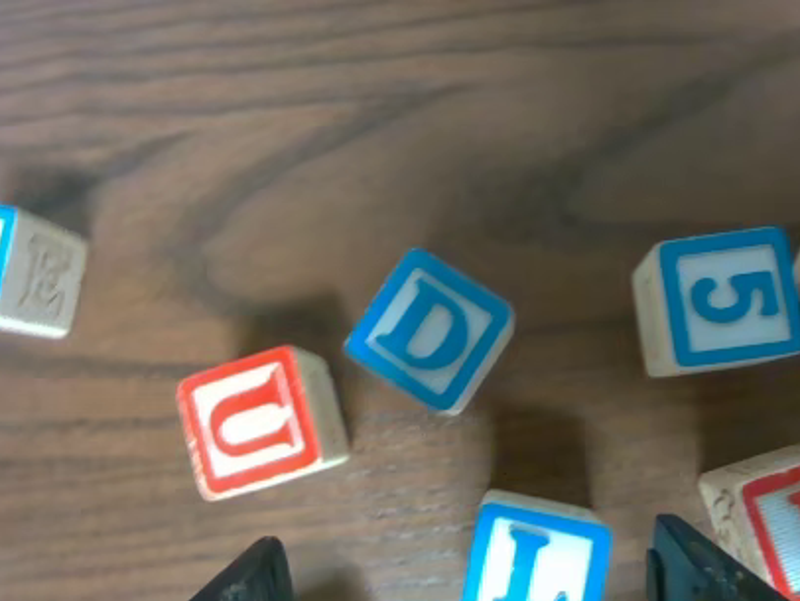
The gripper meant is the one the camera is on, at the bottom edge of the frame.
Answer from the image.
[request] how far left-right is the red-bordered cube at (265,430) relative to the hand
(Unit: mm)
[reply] 45 millimetres to the left
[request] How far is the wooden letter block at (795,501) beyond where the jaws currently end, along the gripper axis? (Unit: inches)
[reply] roughly 1.7 inches
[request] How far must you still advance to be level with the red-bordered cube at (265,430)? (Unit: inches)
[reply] roughly 2.3 inches
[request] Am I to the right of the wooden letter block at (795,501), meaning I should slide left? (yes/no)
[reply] no
